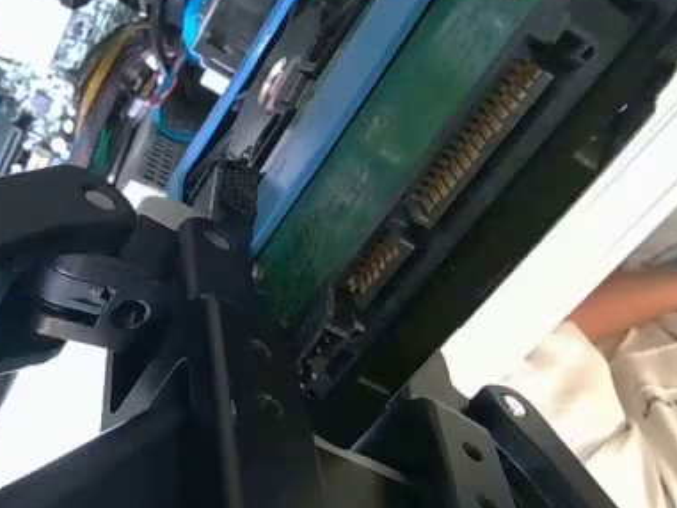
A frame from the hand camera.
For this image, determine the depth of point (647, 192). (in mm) 529mm
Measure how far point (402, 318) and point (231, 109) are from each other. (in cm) 10.2cm
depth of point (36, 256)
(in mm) 90mm
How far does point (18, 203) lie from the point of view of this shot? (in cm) 9.0cm
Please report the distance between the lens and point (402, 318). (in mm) 105mm
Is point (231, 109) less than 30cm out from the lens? yes
